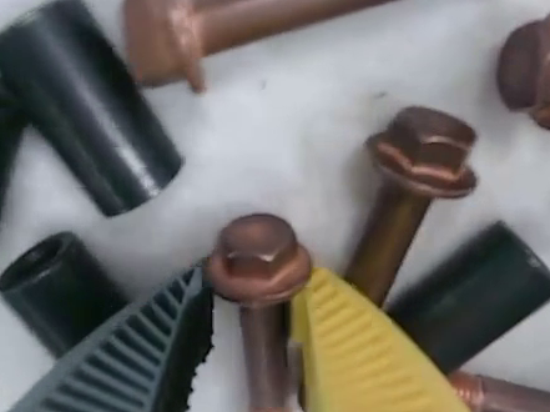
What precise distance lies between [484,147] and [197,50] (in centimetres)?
6.2

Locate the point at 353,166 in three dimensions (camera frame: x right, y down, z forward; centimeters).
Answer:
(1.6, -0.8, 11.7)

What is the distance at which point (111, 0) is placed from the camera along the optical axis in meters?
0.101

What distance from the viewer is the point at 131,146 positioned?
0.099 meters

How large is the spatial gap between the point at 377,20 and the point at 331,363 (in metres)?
0.062

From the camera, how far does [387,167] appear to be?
106 mm

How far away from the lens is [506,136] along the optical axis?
115mm

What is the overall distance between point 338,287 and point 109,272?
52mm

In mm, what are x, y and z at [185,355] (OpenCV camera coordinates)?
(-16, 27, 103)

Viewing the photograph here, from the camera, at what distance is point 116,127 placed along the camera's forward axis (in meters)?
0.097

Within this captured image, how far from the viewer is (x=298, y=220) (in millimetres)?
123

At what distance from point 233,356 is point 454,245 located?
59 mm

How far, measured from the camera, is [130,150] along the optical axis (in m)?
0.099

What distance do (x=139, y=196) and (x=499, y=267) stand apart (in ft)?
0.243

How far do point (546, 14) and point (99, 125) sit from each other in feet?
0.273

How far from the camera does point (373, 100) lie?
11.1 cm

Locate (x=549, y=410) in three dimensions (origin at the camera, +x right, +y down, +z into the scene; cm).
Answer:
(6.3, 4.7, 13.5)

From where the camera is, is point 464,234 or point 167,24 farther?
point 464,234

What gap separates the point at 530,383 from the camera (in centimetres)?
14.1
